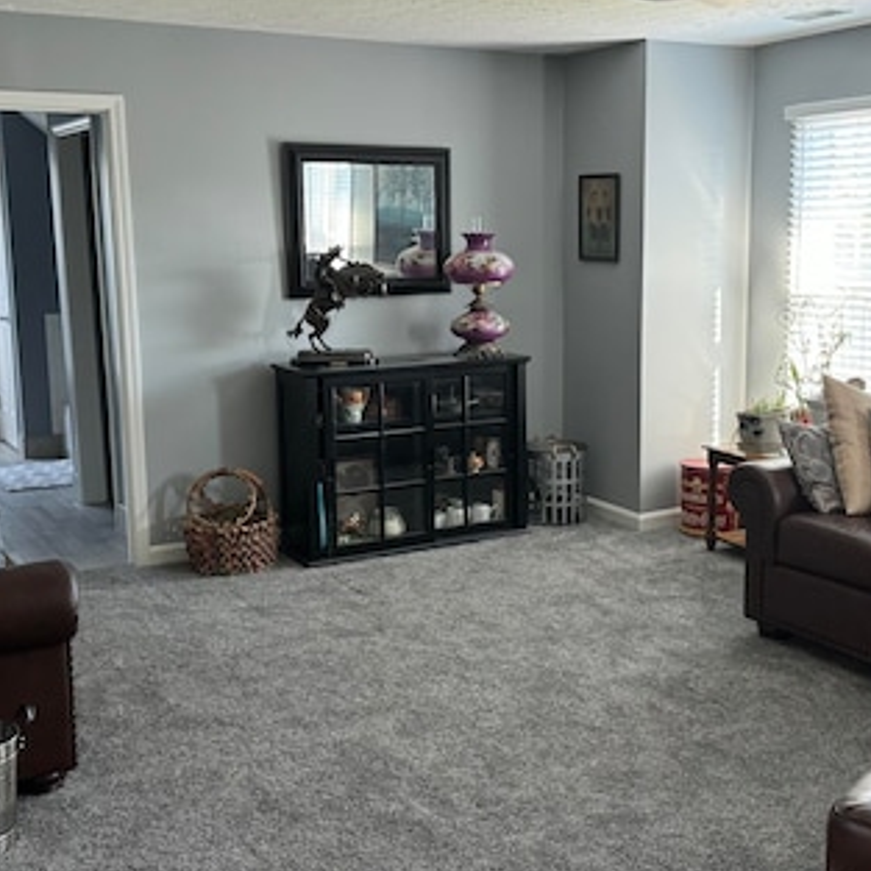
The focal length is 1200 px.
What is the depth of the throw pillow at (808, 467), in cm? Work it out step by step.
Edge pixels: (802, 421), (820, 513)
True span: about 35.3 cm
Span in the image = sqrt((820 - 802)^2 + (513 - 421)^2) = 94 px
Distance from the camera = focal length * true span / span in the image = 1200 * 35.3 / 94 = 450.6 cm
